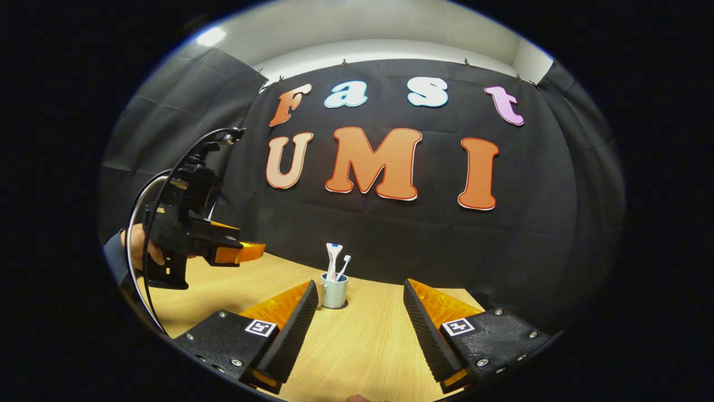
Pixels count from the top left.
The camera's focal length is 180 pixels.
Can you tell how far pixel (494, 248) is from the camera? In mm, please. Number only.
513
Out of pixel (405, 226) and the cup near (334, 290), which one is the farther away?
pixel (405, 226)
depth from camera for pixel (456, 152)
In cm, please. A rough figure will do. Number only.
56
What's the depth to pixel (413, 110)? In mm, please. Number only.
617
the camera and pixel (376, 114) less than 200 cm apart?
Yes.
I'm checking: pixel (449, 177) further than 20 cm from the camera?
Yes.
